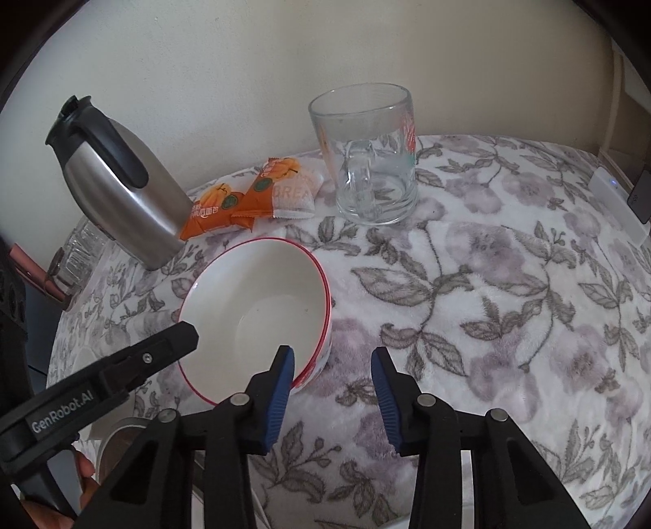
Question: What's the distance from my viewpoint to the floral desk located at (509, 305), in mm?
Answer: 156 millimeters

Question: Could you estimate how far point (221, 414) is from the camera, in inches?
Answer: 2.7 inches

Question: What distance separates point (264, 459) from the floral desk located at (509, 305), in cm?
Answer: 22.0 centimeters

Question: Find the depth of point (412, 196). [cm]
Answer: 21.5 centimeters

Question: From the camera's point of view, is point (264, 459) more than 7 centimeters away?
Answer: Yep

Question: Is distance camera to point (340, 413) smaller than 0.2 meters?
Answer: Yep

